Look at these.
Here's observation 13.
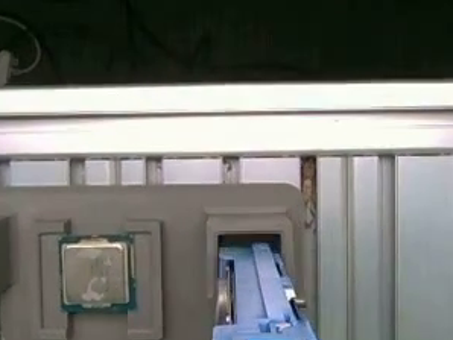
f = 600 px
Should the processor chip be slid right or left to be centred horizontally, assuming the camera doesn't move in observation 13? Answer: right
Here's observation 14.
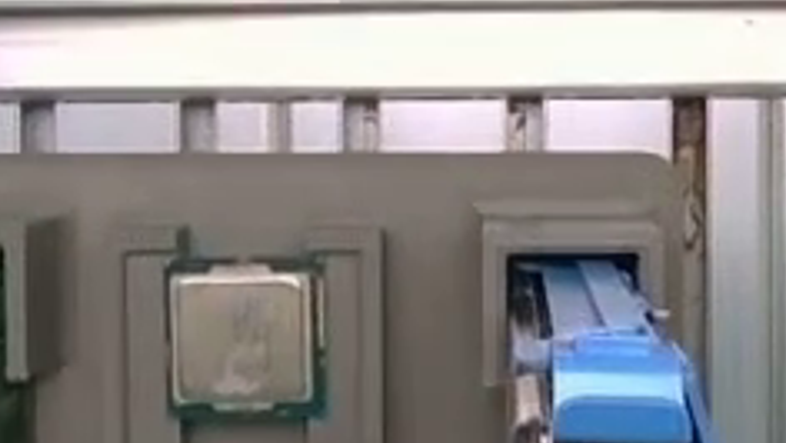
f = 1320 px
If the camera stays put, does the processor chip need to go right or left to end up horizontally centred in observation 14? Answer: right
